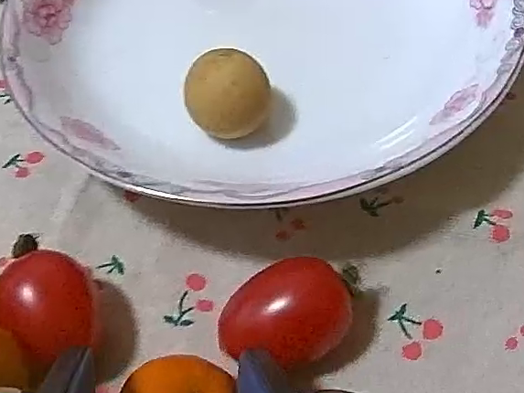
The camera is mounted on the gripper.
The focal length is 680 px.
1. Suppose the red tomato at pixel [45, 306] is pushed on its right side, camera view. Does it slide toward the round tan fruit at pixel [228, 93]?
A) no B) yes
A) no
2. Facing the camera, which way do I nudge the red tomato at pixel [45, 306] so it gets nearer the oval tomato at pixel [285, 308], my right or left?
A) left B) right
A) left
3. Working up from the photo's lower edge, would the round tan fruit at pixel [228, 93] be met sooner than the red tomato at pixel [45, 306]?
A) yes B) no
B) no
